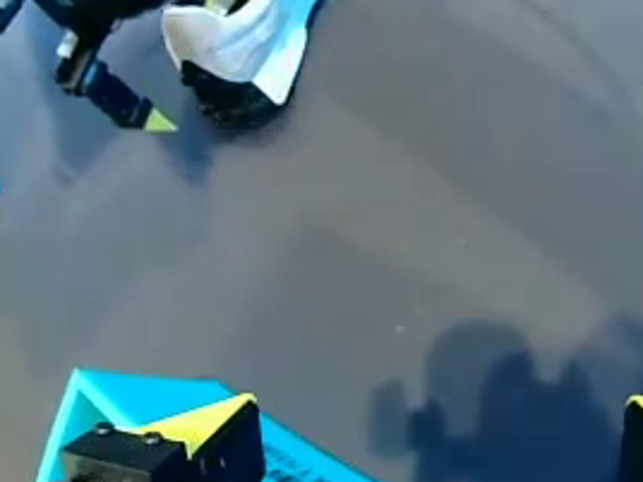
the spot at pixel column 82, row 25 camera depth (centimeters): 26.4
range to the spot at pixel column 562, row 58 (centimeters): 34.8
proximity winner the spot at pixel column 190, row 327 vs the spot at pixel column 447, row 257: spot at pixel column 447, row 257
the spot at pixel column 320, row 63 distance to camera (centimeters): 42.2
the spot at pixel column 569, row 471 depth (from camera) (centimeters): 27.1
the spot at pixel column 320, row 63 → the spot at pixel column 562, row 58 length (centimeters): 20.4
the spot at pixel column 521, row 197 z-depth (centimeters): 33.0
